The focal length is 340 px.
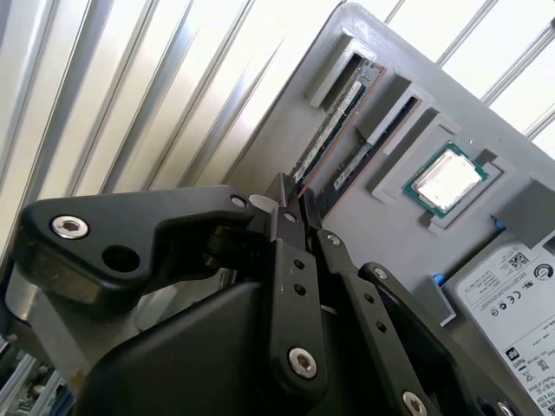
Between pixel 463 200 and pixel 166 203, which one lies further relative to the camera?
pixel 463 200

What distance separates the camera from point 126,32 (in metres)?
0.175

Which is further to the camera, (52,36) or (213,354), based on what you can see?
(52,36)

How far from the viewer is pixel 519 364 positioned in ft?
0.605

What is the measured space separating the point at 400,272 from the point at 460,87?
130 mm

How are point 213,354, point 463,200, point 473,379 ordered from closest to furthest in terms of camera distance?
point 213,354 → point 473,379 → point 463,200

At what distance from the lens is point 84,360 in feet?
0.185

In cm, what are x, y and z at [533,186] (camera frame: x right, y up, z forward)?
(16.0, 1.3, 21.1)

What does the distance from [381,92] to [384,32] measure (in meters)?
0.029

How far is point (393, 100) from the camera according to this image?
17.3 cm

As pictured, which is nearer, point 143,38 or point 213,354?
point 213,354

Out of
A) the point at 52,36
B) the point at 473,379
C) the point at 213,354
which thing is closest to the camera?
the point at 213,354

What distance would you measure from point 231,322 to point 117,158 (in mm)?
171

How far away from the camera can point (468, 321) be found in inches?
8.67

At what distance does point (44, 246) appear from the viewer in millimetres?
60

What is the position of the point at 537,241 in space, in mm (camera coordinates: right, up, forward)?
(149, -19, 194)

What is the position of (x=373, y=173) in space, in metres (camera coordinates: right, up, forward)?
(0.059, 0.020, 0.209)

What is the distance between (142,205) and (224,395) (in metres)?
0.048

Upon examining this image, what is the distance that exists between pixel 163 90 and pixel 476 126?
18.0 cm

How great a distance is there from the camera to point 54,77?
0.607 ft

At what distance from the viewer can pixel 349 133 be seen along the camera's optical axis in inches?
7.78

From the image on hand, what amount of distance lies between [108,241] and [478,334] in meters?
0.226

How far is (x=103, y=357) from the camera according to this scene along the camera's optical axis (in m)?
0.055
